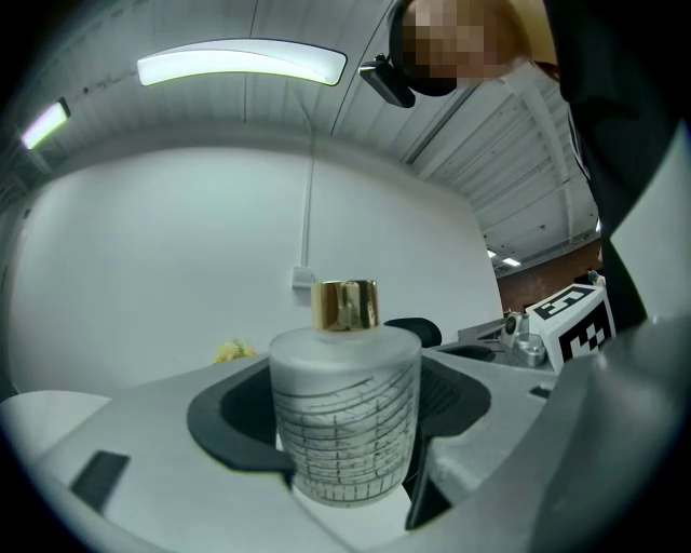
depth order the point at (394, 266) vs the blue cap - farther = Not in the image
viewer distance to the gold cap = 7.0 cm
